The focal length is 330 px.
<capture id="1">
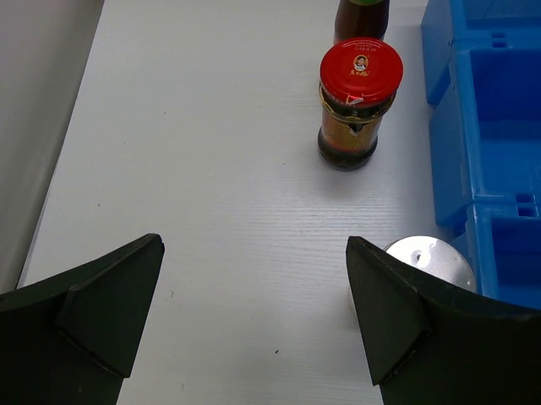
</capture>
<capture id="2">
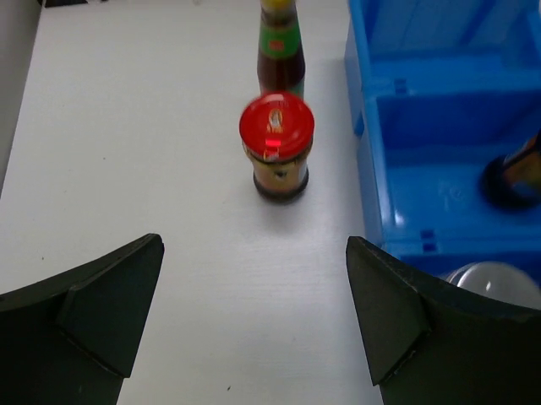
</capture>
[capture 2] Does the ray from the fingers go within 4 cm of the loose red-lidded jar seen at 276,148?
No.
